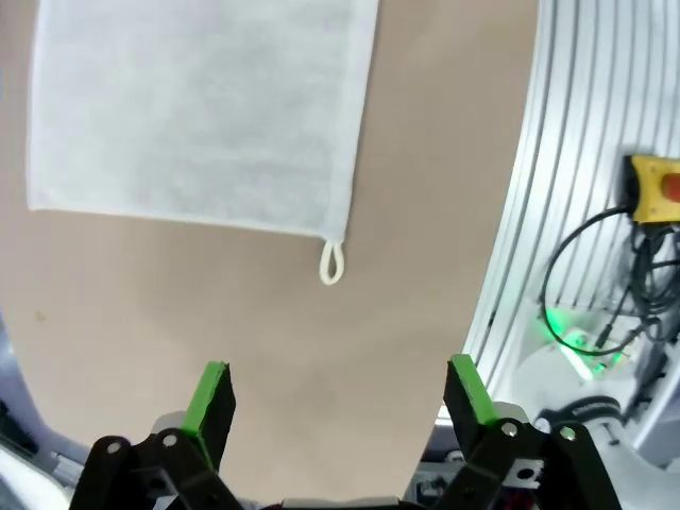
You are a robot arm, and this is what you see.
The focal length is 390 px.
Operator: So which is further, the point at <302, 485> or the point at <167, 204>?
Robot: the point at <302, 485>
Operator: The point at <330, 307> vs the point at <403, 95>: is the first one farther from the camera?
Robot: yes
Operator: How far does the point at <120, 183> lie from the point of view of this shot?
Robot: 12.1 inches
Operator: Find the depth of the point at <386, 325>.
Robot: 13.3 inches
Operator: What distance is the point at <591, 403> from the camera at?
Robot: 14.6 inches
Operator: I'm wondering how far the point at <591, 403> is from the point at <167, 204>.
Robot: 19.9 inches
